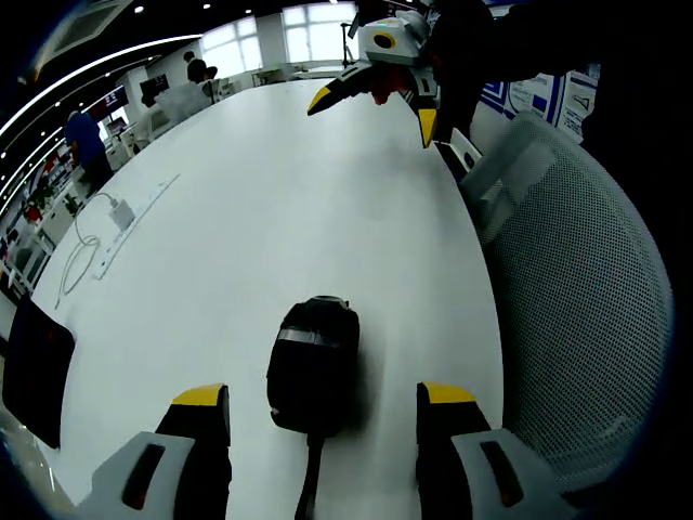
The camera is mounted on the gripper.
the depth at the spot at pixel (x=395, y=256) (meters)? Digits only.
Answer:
0.243
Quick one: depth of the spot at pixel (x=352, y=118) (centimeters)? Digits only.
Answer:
52.7
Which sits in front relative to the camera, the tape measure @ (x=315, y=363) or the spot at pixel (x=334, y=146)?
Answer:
tape measure @ (x=315, y=363)
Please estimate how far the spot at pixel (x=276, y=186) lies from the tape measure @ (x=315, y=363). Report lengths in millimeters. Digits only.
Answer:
301
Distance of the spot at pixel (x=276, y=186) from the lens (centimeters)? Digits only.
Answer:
33.1
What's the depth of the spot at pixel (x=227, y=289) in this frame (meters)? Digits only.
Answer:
0.227
